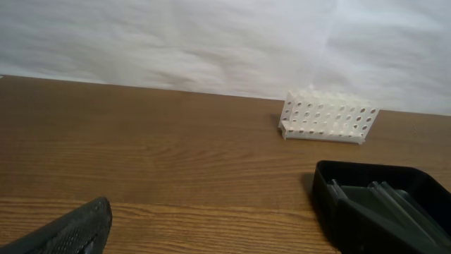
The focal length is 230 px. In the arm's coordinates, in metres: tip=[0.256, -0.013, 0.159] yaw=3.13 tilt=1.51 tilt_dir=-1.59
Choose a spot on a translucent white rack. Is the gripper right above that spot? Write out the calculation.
Translucent white rack: pixel (323, 116)
Where the gripper would land: below the picture
Offset right in the picture: about 0.207 m
Offset up in the picture: about 0.348 m
Picture right, in the arm's axes = (cos(yaw), sin(yaw)) = (cos(3.13), sin(3.13)) = (-1.000, 0.012)
Picture up, in the arm's axes = (-sin(yaw), cos(yaw)) = (-0.012, -1.000)
Move = offset right * picture right + offset up * picture up = 0.207 * (-1.000, 0.012) + 0.348 * (-0.012, -1.000) = (-0.211, -0.346) m
New position = tip + move = (0.256, -0.013) + (-0.211, -0.346) = (0.045, -0.359) m
Length of the move = sqrt((-0.211)^2 + (-0.346)^2) = 0.405 m
Lined up (within 0.02 m)? 0.405 >= 0.02, so no
